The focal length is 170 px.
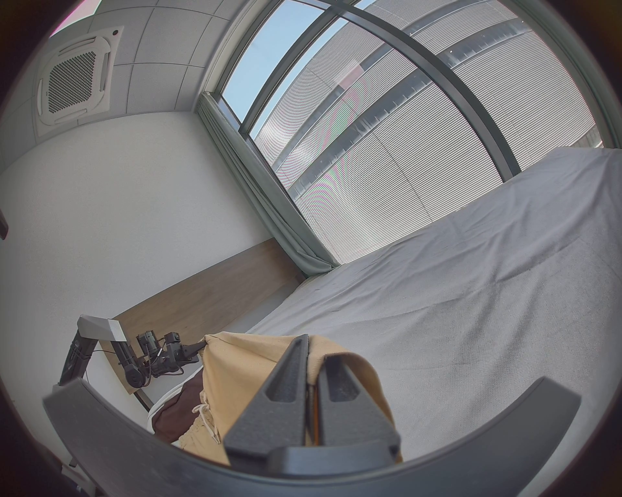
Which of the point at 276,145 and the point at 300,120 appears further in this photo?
the point at 276,145

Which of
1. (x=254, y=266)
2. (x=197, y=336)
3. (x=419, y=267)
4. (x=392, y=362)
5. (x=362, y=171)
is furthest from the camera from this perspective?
(x=254, y=266)

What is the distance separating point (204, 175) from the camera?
1.313m

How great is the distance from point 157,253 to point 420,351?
134.2cm

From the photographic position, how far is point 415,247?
0.636m

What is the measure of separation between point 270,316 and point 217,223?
2.756 feet

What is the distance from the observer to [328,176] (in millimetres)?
1163

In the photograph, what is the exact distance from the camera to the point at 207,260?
1065mm

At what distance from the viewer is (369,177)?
3.331ft

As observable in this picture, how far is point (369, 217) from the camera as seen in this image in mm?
1101

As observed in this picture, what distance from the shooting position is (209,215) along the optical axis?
1211 mm

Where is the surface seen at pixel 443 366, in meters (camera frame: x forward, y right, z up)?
(0.161, 0.183, -0.162)

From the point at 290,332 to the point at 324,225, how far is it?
89.2 centimetres

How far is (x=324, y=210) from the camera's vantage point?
126.9 cm

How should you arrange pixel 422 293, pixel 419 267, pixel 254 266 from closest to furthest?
pixel 422 293
pixel 419 267
pixel 254 266

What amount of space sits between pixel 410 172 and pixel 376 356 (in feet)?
3.334

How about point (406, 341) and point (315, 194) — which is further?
point (315, 194)

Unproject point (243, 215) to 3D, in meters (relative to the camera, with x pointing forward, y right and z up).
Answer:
(1.423, -0.597, 0.300)

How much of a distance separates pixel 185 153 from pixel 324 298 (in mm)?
1791

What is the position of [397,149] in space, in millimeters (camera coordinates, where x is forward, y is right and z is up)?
(862, 533, 608)

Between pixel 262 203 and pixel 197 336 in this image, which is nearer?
pixel 197 336

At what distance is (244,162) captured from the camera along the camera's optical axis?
1328 millimetres

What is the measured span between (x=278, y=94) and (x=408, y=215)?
4.833 ft
